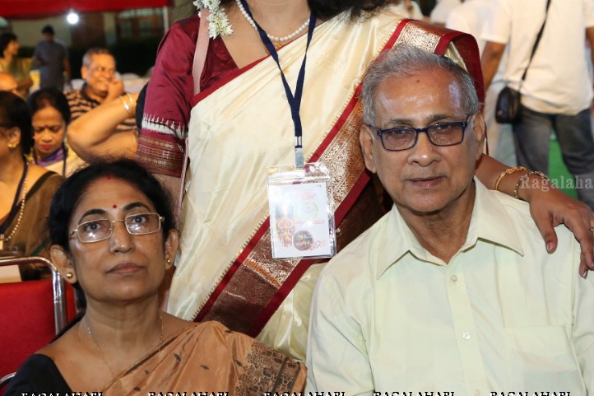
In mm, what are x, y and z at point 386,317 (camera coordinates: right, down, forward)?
(193, 259, 2002)

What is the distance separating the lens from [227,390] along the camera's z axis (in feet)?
6.58

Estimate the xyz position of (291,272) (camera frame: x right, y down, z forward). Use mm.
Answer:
(-14, 185, 2282)

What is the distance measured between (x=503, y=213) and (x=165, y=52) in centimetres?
93

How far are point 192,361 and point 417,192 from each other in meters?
0.62

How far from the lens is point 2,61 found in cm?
1229

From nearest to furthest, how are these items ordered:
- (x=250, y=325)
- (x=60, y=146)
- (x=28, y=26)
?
(x=250, y=325), (x=60, y=146), (x=28, y=26)

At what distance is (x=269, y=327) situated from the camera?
2306 millimetres

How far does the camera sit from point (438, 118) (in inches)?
76.4

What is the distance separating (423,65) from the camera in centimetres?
198

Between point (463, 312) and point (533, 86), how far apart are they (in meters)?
4.12

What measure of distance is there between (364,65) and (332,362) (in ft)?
2.48

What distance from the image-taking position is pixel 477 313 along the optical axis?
1.98 m

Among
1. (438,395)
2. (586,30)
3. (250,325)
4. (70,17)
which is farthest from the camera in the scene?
(70,17)

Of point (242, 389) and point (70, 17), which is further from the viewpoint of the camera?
point (70, 17)

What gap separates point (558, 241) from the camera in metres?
1.96

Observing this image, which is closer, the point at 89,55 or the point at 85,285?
the point at 85,285

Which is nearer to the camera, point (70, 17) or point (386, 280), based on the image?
point (386, 280)

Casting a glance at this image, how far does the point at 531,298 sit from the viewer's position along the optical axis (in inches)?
77.3

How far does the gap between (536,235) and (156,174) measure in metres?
0.93

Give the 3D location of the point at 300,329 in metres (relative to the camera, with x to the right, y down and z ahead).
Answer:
(0.01, 0.33, 2.30)

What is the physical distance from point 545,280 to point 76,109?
451 cm

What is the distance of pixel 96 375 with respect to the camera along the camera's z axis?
201cm
